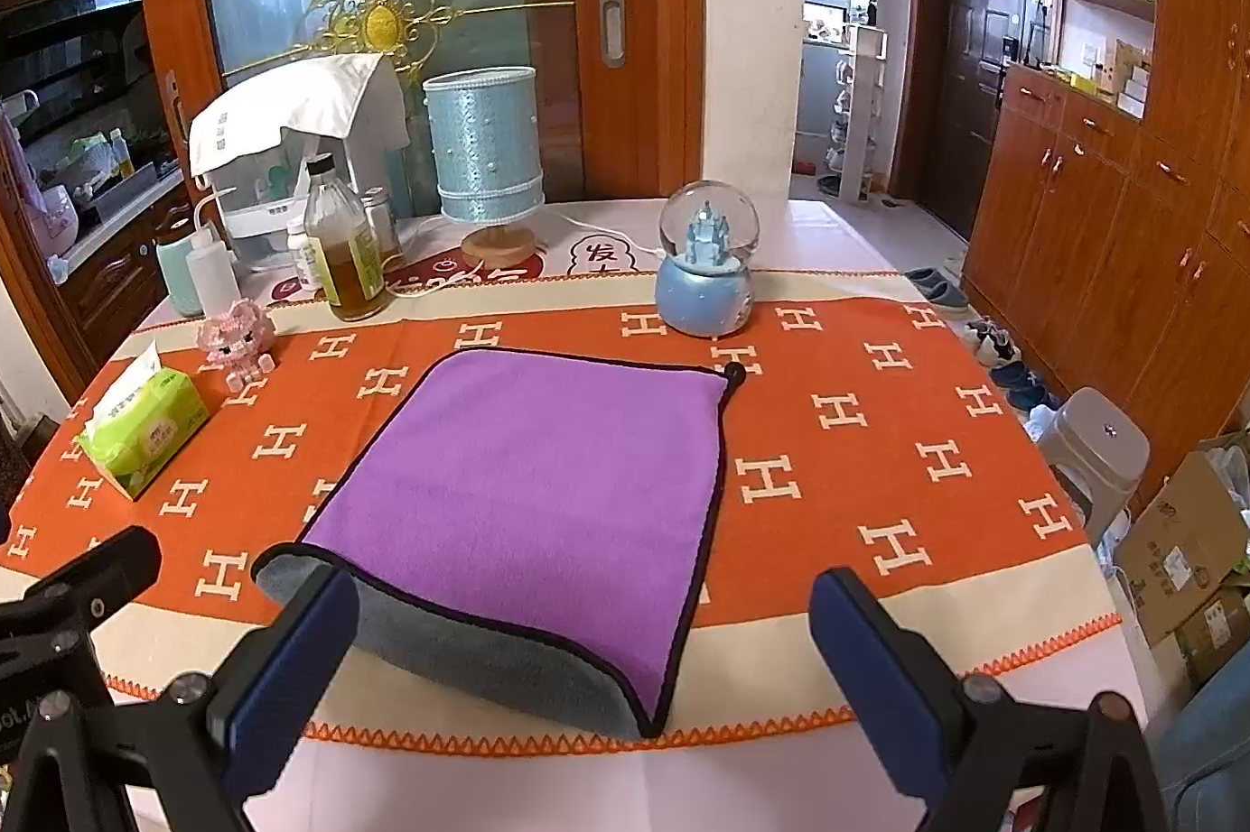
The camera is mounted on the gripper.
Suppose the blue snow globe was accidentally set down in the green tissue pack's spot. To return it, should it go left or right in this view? Right
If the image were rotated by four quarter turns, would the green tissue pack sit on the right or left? Left
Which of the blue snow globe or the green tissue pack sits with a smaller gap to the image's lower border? The green tissue pack
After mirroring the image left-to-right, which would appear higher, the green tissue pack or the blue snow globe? The blue snow globe
